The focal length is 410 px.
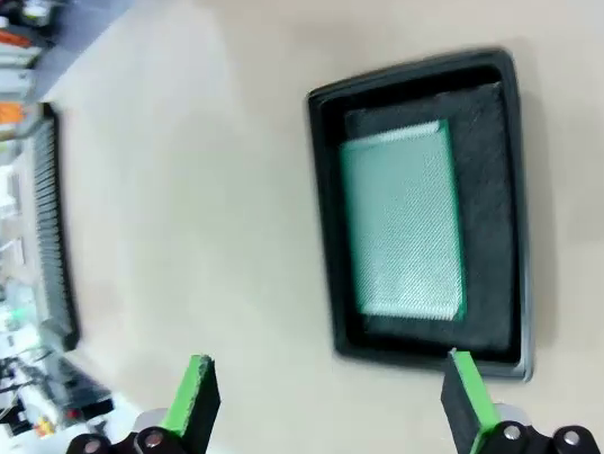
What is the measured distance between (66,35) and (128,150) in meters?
3.53

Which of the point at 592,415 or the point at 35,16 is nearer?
the point at 592,415

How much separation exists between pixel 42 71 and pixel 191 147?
435.4cm

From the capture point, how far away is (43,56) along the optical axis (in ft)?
11.28

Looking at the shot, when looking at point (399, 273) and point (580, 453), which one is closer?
point (580, 453)

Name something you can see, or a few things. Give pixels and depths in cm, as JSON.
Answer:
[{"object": "thin green patterned PCB", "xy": [402, 221], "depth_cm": 25.6}]

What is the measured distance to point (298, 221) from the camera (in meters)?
0.33

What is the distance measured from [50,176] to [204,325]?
494mm

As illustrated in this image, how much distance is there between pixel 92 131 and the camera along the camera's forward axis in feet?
1.88

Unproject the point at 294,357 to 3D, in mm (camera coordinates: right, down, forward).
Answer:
(-8, 116, 349)

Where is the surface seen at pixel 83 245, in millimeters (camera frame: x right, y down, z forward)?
(-378, 27, 632)

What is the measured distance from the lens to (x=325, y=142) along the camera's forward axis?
0.27 m

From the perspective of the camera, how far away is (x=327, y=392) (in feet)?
1.08

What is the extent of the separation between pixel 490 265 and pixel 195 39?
1.189 feet

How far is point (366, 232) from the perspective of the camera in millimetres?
274

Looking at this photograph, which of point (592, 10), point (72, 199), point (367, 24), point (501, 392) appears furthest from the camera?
point (72, 199)

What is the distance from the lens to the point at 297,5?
0.31 m

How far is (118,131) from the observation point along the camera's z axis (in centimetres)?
51.4
